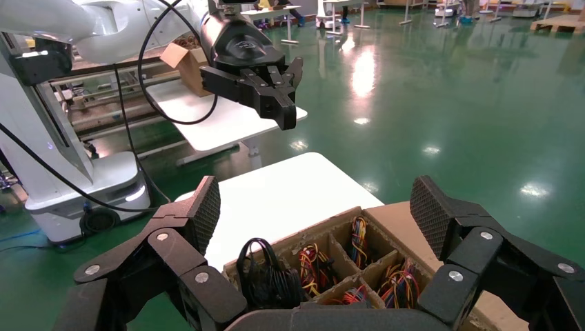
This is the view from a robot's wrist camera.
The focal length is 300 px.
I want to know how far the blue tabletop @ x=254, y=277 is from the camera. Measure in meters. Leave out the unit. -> not in view
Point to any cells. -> x=332, y=252
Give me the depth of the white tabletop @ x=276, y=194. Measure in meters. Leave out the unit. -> 0.98
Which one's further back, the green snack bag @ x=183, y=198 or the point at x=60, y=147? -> not found
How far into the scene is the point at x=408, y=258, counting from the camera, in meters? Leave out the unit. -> 0.43
